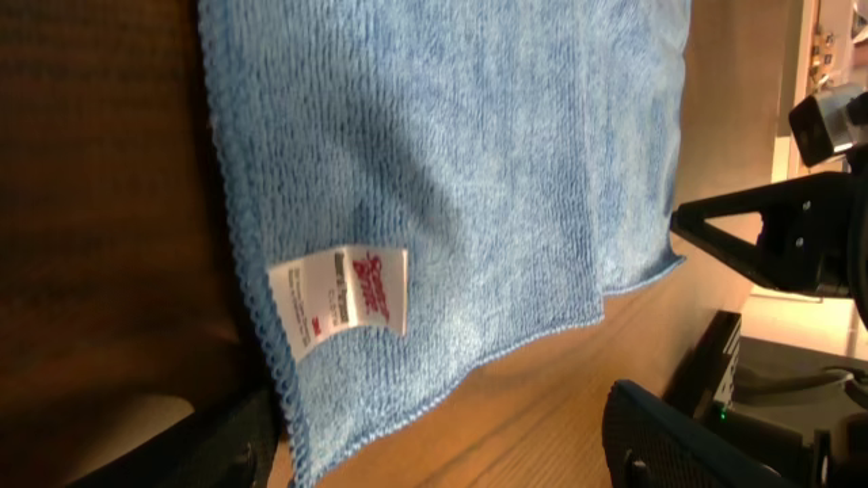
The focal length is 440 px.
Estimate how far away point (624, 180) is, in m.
0.232
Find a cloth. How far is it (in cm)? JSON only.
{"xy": [448, 129], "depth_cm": 12.8}
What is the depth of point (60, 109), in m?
0.067
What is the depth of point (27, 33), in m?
0.064
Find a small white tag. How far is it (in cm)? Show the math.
Location: (339, 289)
Endpoints: (279, 313), (406, 281)
Span in the image = sqrt((406 - 279)**2 + (313 - 281)**2) = 131 px
Real span ~ 2.9 cm
Depth = focal length * real span / span in the image = 440 * 2.9 / 131 = 9.7 cm
